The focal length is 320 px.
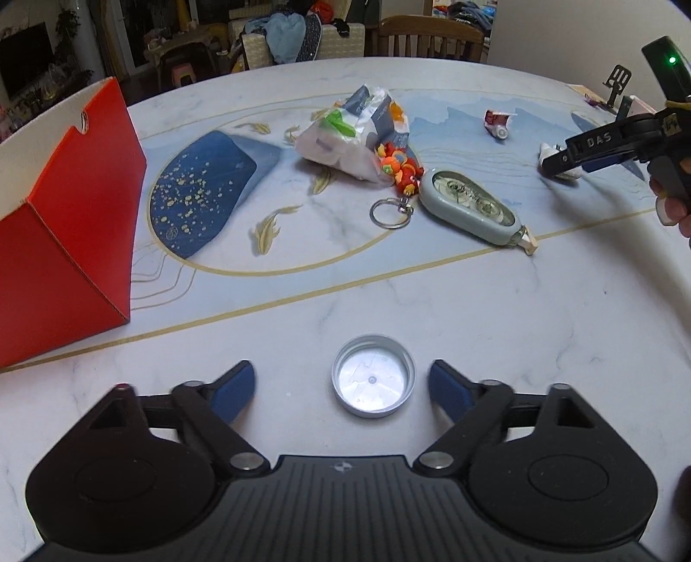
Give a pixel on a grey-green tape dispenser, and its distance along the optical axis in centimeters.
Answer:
(473, 208), 21.7 centimeters

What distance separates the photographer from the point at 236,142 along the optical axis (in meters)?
0.298

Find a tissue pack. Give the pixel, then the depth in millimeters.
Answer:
[354,134], 221 millimeters

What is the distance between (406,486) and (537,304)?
7.12 inches

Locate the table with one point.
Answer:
(432, 311)

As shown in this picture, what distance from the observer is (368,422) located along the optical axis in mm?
148

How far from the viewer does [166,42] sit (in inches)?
89.21

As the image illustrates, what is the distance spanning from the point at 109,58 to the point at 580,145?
16.493 ft

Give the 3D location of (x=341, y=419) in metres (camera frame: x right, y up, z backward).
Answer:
(0.000, -0.064, -0.149)

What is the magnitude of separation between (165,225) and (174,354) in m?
0.116

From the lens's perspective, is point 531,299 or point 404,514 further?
point 531,299

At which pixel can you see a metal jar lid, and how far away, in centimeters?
(372,375), 16.2 centimeters

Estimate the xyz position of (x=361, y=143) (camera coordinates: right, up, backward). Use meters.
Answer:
(0.014, 0.109, -0.226)

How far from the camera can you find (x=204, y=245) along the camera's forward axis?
21.5 centimetres

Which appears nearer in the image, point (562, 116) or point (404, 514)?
point (404, 514)

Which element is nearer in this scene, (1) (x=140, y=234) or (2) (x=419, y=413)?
(2) (x=419, y=413)

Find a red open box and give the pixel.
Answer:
(65, 216)

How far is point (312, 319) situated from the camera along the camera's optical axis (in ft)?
0.596

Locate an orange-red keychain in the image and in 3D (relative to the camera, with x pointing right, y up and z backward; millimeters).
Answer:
(400, 171), at (46, 93, -243)

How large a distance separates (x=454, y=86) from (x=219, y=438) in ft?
1.735

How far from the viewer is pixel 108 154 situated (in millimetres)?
188

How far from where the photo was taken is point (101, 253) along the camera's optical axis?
0.160 meters

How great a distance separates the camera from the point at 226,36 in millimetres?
2980
